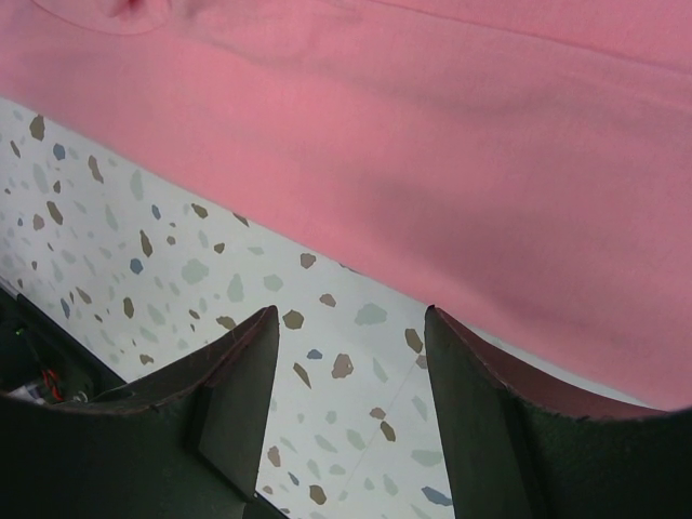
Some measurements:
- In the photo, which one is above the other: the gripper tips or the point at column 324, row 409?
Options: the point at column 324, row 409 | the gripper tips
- the gripper tips
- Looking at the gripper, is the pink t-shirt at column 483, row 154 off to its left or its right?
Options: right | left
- right
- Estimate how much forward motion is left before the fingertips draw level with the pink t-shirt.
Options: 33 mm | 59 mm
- 59 mm
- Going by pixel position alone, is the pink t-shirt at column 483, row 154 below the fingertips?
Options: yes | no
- no
